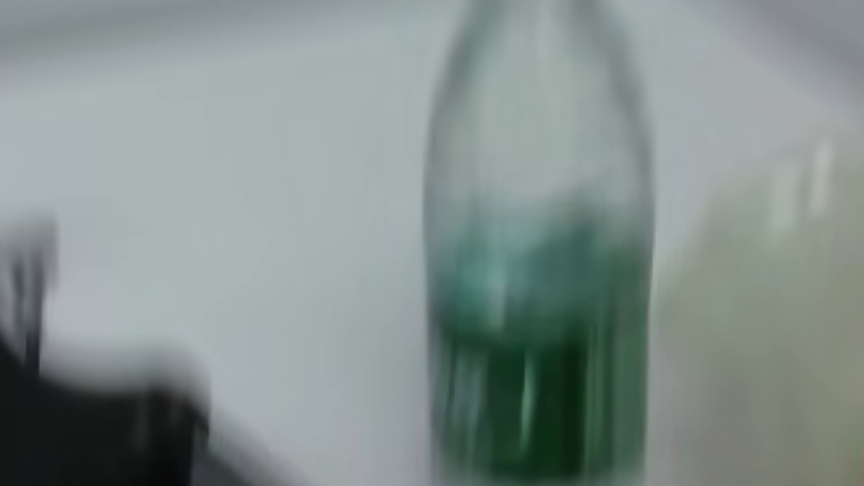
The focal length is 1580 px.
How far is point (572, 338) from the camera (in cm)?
39.1
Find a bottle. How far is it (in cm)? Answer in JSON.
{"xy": [541, 168], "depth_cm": 38.2}
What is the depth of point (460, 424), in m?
0.410
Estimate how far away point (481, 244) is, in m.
0.388
